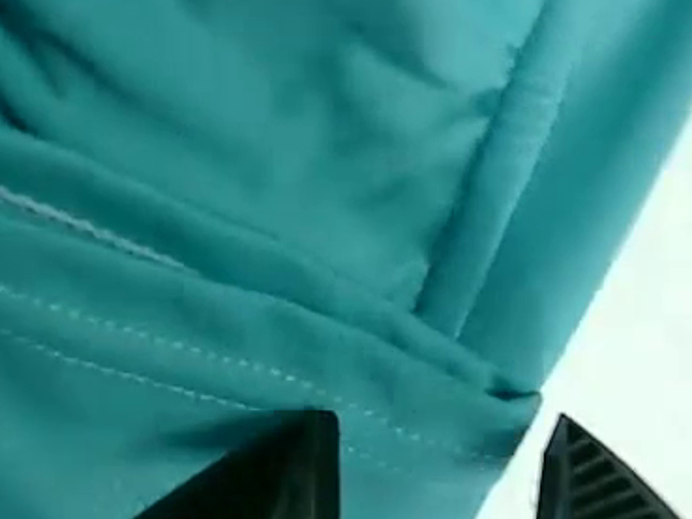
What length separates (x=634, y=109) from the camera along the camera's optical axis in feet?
0.407

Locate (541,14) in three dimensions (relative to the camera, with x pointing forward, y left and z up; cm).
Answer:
(11.9, -2.7, 3.4)

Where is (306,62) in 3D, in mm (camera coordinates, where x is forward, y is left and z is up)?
(122, 6, 28)

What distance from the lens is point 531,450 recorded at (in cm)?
13.9

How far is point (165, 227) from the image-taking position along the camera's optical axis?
12.6 centimetres

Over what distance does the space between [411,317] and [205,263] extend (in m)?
0.032

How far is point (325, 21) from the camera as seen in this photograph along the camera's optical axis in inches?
4.74

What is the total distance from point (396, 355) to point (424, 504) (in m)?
0.028

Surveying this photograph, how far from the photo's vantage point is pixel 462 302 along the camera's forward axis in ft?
0.426

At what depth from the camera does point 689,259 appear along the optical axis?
0.429 ft

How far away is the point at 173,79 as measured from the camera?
0.399 ft

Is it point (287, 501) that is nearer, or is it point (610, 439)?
point (287, 501)

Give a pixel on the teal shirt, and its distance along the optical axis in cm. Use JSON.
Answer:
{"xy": [137, 152], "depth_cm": 12.4}

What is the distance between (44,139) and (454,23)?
0.060m

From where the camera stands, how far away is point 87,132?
0.124 m
